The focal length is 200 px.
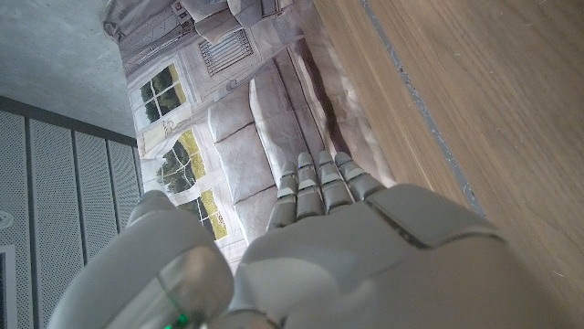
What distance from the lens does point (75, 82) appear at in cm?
108.9

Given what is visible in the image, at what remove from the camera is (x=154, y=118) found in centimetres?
80.1

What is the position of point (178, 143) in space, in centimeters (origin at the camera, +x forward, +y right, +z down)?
(68.6, -36.9, -8.4)

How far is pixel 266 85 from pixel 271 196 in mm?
309

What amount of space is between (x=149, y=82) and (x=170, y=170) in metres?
0.358

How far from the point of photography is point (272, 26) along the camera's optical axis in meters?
0.736

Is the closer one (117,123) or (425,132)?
(425,132)

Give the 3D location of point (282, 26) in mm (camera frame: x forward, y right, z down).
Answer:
(726, -18, -472)

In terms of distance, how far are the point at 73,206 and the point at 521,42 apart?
1701mm

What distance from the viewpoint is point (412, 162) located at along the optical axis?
41.2 centimetres

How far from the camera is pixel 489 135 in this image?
0.706 ft

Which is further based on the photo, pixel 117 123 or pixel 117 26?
pixel 117 123

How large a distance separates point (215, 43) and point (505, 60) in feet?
2.744

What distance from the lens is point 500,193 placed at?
0.748 ft

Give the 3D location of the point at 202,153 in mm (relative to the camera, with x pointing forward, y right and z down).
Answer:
(646, -272, -47)

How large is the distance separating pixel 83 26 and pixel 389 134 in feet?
4.253

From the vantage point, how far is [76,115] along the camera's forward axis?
127.1 cm

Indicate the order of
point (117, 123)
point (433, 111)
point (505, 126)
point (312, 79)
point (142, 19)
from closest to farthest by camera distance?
1. point (505, 126)
2. point (433, 111)
3. point (312, 79)
4. point (142, 19)
5. point (117, 123)

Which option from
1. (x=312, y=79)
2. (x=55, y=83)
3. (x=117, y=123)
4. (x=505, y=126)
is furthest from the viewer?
(x=117, y=123)

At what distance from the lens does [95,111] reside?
4.251 ft

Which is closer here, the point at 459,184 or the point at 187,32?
the point at 459,184

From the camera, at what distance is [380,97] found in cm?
45.3

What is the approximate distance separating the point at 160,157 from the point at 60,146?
0.941 m
